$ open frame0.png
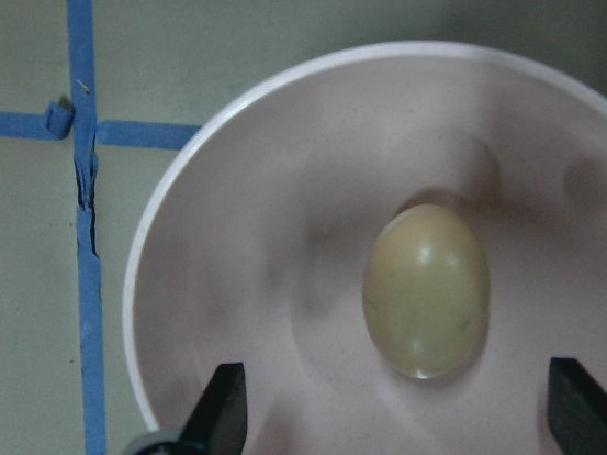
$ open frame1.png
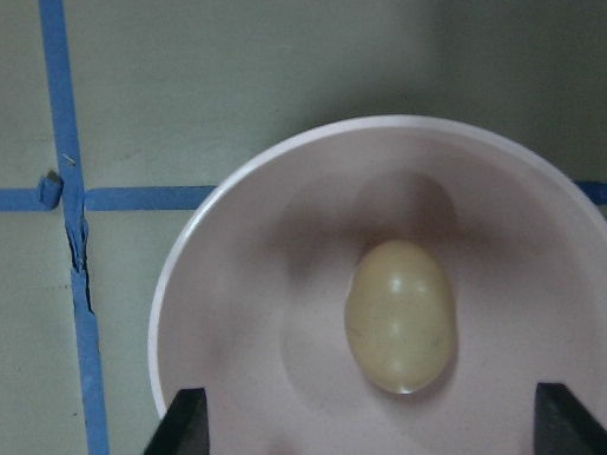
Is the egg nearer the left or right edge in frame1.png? right
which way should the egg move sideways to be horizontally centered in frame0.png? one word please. left
